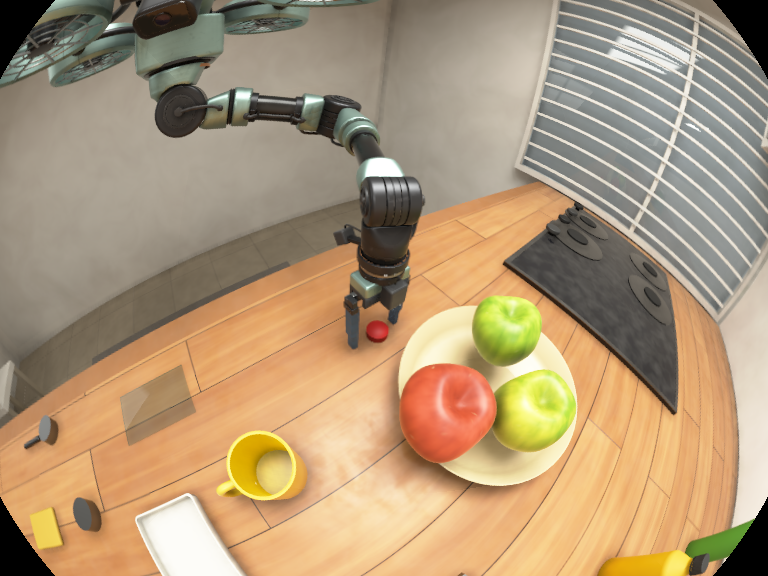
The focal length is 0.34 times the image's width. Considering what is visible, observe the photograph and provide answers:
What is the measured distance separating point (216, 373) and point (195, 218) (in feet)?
6.441

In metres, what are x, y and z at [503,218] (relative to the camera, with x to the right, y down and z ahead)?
(0.437, -0.254, 0.873)

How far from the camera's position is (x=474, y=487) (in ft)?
0.931

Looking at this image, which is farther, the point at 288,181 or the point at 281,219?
the point at 281,219

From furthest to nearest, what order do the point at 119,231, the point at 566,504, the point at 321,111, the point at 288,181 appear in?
1. the point at 288,181
2. the point at 119,231
3. the point at 321,111
4. the point at 566,504

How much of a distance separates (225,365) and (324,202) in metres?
2.404

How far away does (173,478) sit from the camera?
0.224m

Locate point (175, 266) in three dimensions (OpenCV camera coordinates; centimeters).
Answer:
(-179.7, -18.5, 177.1)

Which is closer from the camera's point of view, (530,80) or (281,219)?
(530,80)

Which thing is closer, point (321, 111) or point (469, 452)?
point (469, 452)

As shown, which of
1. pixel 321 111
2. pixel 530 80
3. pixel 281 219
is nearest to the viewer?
pixel 321 111

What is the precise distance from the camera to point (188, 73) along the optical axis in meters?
0.225

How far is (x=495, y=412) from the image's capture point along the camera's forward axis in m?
0.241

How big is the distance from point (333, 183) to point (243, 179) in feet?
3.033

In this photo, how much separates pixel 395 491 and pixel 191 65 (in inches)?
27.12

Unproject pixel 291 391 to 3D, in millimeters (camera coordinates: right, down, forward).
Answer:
(-143, 160, 370)

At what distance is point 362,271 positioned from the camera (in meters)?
0.341

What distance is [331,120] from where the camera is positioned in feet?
1.360

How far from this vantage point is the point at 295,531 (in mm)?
221

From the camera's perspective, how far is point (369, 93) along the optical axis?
201.5cm

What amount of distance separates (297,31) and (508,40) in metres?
1.515

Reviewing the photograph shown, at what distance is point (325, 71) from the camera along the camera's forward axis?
63.93 inches

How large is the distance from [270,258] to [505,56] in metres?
2.295
